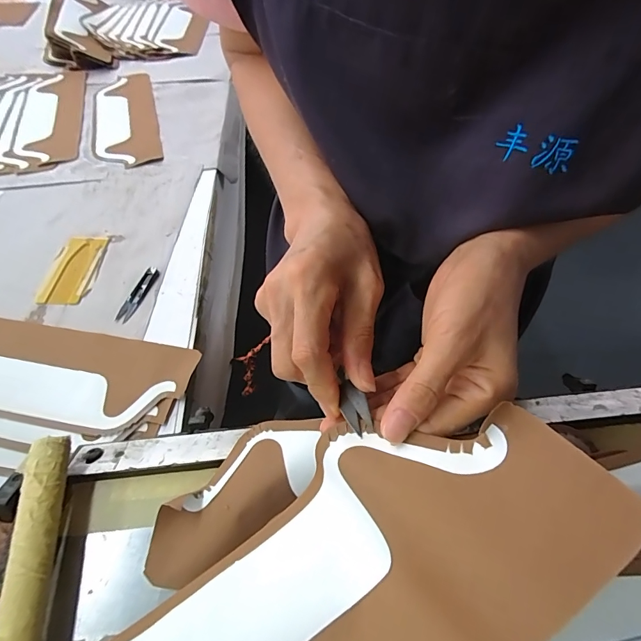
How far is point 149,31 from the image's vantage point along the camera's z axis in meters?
1.25

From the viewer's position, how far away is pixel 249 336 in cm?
72.0

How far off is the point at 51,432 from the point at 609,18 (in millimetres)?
640

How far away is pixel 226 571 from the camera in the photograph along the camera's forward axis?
9.65 inches

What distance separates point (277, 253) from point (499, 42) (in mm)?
377

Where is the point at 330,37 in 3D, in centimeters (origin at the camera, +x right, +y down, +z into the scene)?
(0.6, -15.2, 21.6)

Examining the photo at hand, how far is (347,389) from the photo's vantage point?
0.22 metres

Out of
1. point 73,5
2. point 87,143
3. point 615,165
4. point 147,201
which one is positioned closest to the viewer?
point 615,165

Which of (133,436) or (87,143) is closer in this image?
(133,436)

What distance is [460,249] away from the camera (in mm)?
235

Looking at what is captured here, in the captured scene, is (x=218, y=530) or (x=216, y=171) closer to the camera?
(x=218, y=530)

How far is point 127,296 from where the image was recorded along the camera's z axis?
23.76 inches

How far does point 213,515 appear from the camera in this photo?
0.975ft

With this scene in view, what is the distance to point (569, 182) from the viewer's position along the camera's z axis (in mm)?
193

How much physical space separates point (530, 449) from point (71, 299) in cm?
64.9

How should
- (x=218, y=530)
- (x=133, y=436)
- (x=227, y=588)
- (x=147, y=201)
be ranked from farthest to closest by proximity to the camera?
(x=147, y=201) → (x=133, y=436) → (x=218, y=530) → (x=227, y=588)

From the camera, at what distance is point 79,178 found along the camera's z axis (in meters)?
0.81

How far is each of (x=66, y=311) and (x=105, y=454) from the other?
34.5 centimetres

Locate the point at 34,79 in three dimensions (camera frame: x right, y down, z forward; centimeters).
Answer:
(-74.6, -62.7, 108.1)

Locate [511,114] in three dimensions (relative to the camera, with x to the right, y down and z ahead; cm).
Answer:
(9.4, -10.1, 19.3)

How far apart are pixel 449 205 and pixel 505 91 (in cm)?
6.1

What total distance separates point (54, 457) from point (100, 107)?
0.97 metres

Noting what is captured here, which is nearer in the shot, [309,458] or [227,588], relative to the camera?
[227,588]
